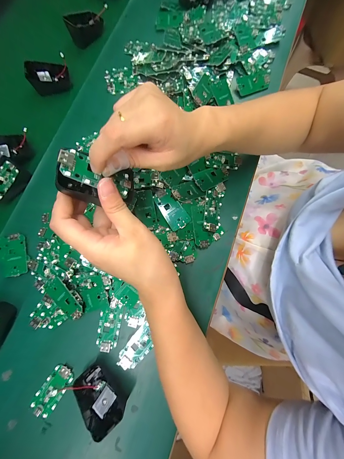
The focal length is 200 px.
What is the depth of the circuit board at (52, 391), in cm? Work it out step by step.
Opposite edges: (68, 366), (35, 416)
Physical size: about 8.0 cm
Size in the image = sqrt((68 - 35)^2 + (416 - 366)^2) = 60 px
Distance = focal length * physical size / size in the image = 200 * 8.0 / 60 = 26.7 cm
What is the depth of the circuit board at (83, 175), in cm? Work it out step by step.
Opposite edges: (57, 161), (133, 189)
Physical size: about 7.3 cm
Size in the image = sqrt((133 - 57)^2 + (189 - 161)^2) = 81 px
Distance = focal length * physical size / size in the image = 200 * 7.3 / 81 = 18.0 cm
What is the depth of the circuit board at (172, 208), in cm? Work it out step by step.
Opposite edges: (158, 190), (183, 228)
Physical size: about 6.7 cm
Size in the image = sqrt((183 - 158)^2 + (228 - 190)^2) = 45 px
Distance = focal length * physical size / size in the image = 200 * 6.7 / 45 = 29.8 cm
